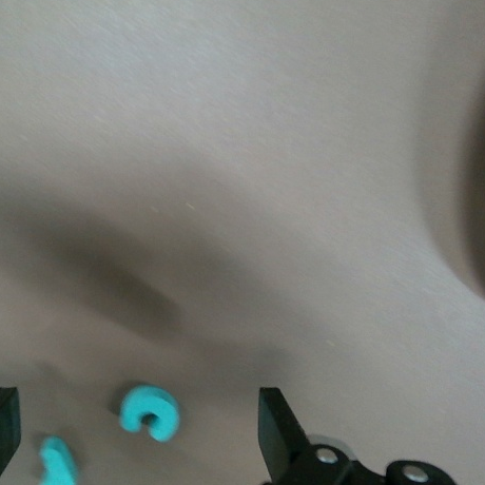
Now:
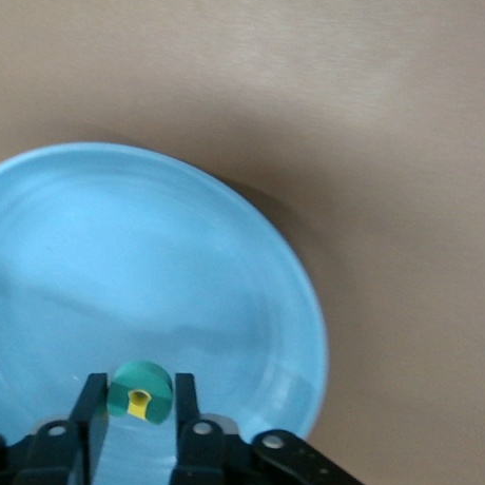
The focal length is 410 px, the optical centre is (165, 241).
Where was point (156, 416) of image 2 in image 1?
moved
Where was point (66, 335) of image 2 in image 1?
out of view
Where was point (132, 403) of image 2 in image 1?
moved
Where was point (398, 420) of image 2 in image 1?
out of view
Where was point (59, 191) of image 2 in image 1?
out of view
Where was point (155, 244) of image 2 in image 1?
out of view
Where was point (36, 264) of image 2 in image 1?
out of view
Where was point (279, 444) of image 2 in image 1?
on the gripper
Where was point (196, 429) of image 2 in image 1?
on the gripper
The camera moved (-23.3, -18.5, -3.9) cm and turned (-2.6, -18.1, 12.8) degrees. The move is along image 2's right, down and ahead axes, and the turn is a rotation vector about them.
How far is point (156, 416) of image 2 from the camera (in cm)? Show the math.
In image 1: it moved, so can't triangulate
Depth by eye: about 15.6 cm
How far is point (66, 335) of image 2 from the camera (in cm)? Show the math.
In image 1: out of view, so can't triangulate
Depth by eye: about 22.1 cm
